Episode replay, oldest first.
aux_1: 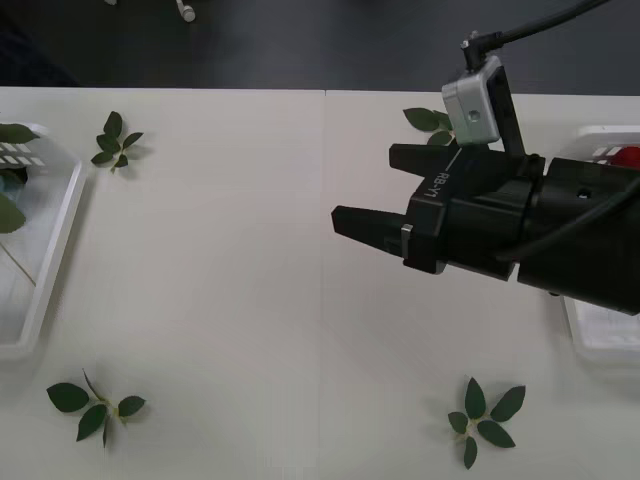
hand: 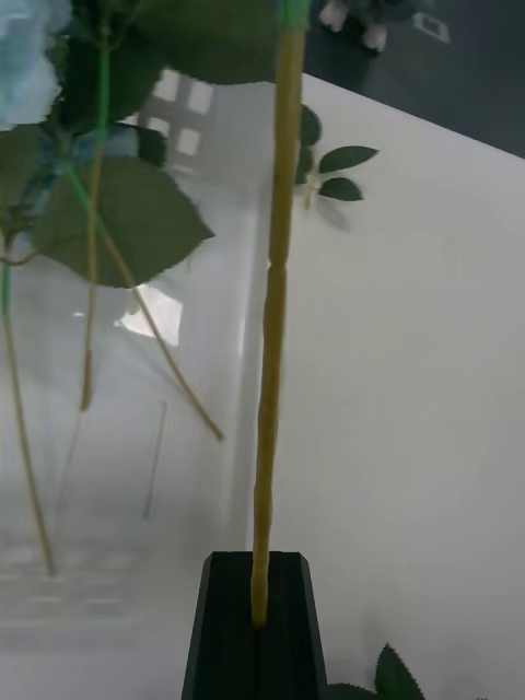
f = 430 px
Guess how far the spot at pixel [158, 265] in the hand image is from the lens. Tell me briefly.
Around 12.0 inches.

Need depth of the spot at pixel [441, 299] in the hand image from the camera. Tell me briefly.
17.1 inches from the camera.

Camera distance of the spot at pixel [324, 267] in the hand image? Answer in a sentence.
It's roughly 15.6 inches from the lens.

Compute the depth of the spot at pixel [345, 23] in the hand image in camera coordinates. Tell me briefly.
74.0 inches from the camera.

